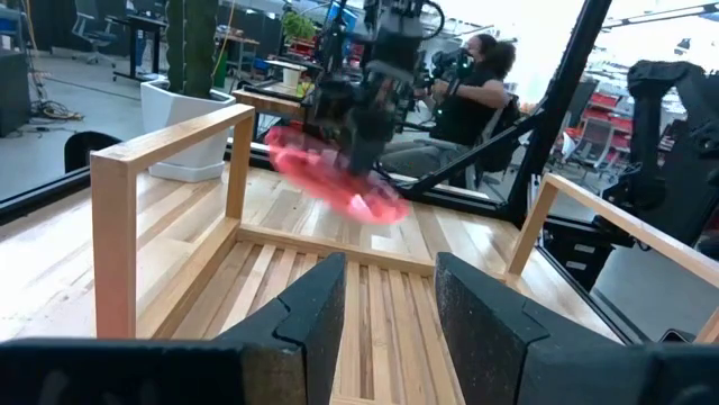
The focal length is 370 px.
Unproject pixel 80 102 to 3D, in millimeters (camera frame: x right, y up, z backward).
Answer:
(-3018, 1096, -3852)

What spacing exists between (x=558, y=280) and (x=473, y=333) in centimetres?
57.0

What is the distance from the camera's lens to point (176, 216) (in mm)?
499

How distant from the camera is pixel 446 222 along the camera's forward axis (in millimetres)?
713

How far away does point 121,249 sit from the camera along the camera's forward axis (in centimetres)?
20.8

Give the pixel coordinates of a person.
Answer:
(478, 95)

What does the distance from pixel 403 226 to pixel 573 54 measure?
1.502 ft

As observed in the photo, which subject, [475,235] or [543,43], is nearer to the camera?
[475,235]

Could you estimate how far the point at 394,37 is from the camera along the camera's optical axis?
41.3cm

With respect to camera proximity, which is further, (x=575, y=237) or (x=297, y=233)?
(x=575, y=237)

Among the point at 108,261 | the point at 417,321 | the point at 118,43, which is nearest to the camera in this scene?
the point at 108,261

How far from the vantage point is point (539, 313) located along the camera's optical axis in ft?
0.222

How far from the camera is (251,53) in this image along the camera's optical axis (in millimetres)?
4649

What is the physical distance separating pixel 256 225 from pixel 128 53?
6063mm

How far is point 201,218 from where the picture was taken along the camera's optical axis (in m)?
0.508

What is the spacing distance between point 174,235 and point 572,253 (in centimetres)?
82.3

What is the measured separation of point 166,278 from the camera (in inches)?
14.69

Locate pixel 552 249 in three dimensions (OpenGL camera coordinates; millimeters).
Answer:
(438, -101, -834)
